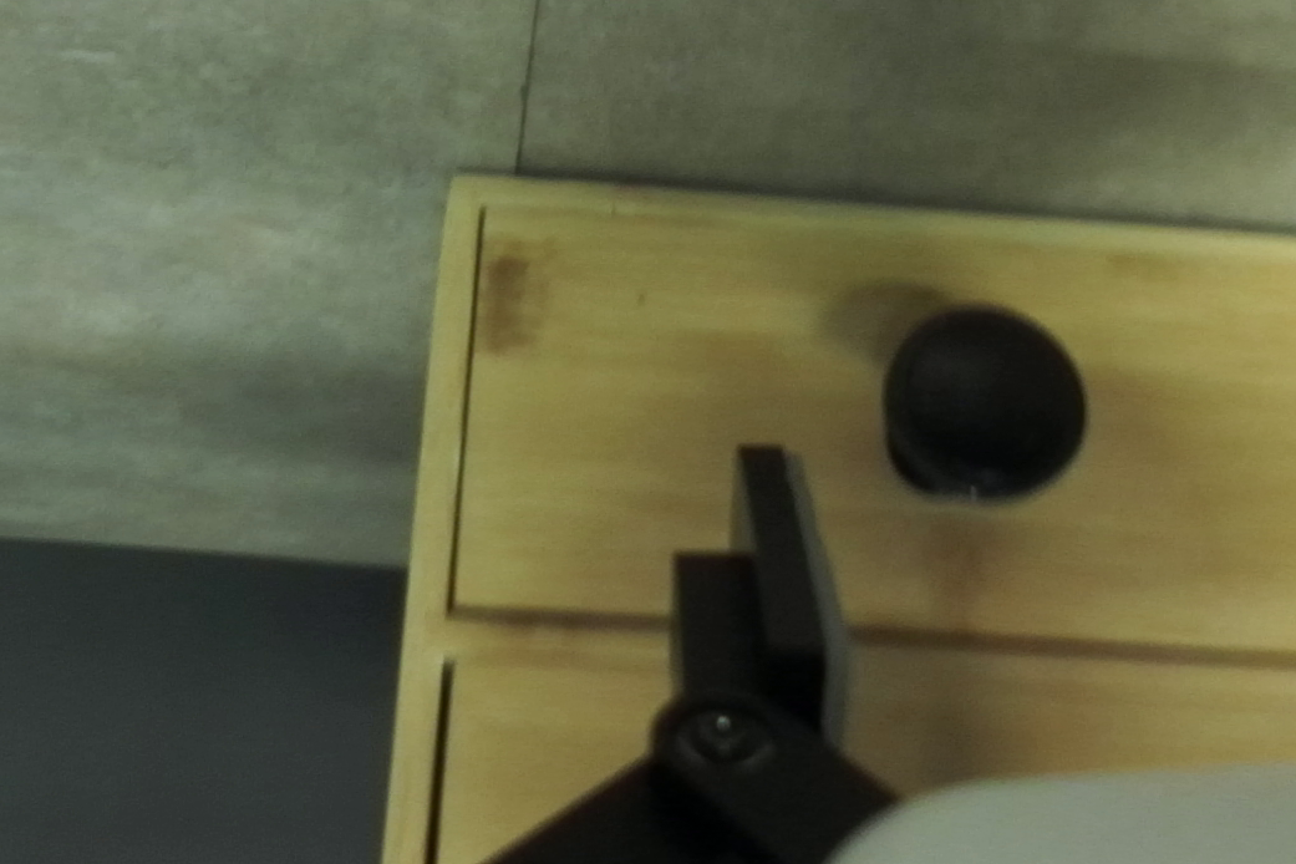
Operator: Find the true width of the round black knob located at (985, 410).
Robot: about 30 mm
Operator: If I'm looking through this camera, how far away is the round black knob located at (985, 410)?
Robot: about 198 mm
